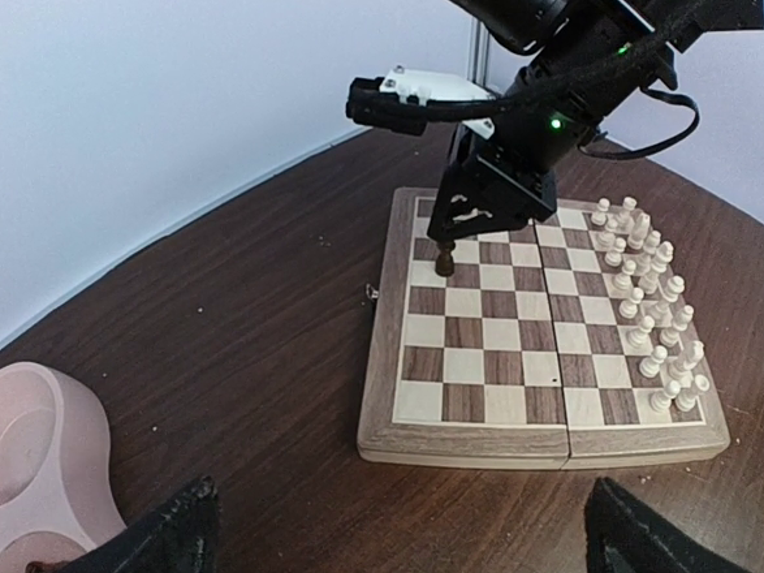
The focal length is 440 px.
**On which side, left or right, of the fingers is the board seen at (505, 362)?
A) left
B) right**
B)

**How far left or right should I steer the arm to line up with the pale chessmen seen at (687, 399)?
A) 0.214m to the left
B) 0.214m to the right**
B)

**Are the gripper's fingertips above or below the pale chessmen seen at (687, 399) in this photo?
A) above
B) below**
B)

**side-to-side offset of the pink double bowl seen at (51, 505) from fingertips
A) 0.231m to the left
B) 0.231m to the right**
A)

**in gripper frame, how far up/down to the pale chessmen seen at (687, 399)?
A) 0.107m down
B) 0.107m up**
A)

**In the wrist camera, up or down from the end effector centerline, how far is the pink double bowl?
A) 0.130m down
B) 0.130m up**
A)

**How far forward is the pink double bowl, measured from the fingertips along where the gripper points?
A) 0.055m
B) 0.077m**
A)

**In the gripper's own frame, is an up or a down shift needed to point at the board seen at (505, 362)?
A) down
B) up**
A)

